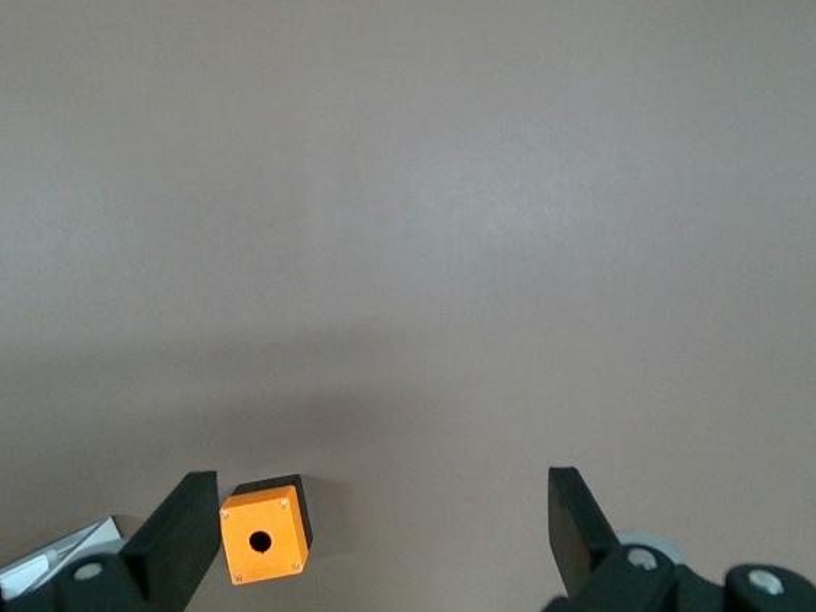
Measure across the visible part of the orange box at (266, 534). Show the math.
Actual size ≈ 9.8 cm
Edges: (256, 481), (275, 578)
Size in pixels = √((275 − 256)² + (578 − 481)²) = 99 px
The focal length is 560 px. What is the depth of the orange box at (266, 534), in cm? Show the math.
Distance = focal length × actual size ÷ size in pixels = 560 × 9.8 ÷ 99 = 55.4 cm
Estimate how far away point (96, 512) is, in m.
0.610
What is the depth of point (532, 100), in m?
0.598
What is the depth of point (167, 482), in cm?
61.0
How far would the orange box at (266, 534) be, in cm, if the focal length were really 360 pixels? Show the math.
Distance = focal length × actual size ÷ size in pixels = 360 × 9.8 ÷ 99 = 35.6 cm
